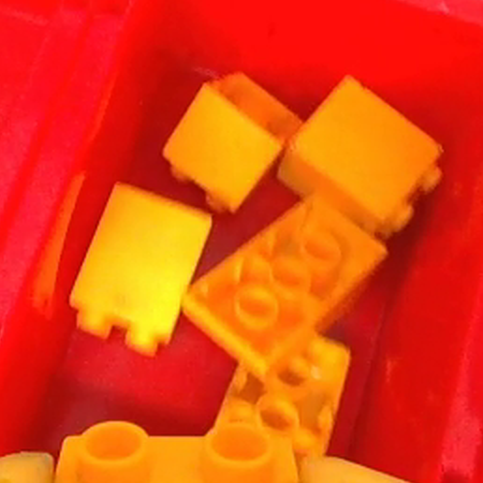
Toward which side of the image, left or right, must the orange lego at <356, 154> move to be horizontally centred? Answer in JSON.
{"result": "left"}

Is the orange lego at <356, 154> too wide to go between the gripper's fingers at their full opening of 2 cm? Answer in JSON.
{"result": true}

